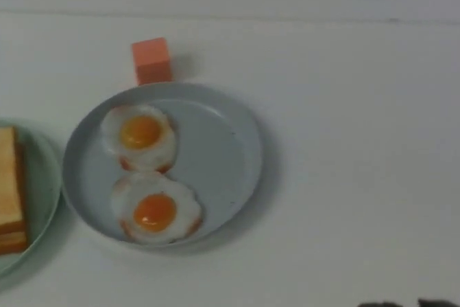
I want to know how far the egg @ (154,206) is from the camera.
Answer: about 0.556 m
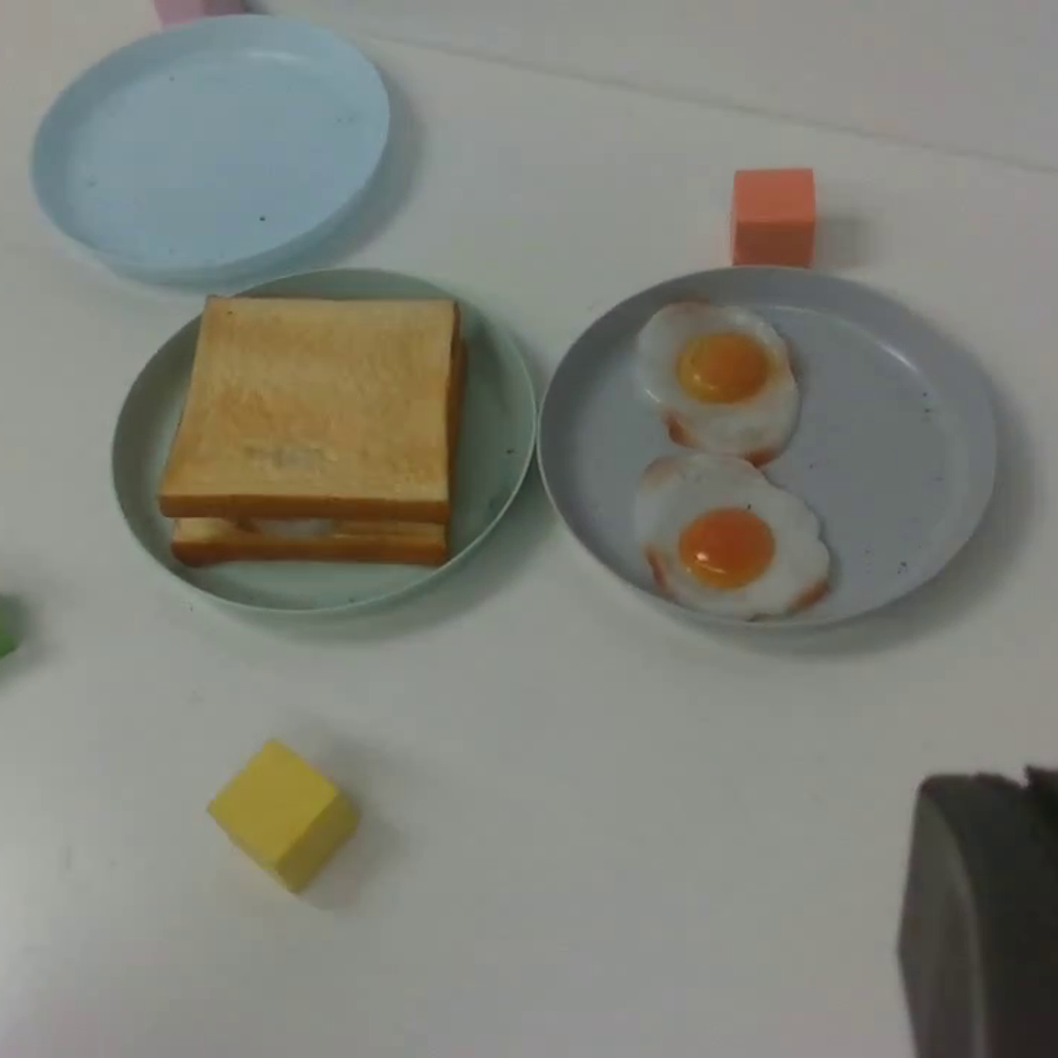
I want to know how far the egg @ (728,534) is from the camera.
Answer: about 0.545 m
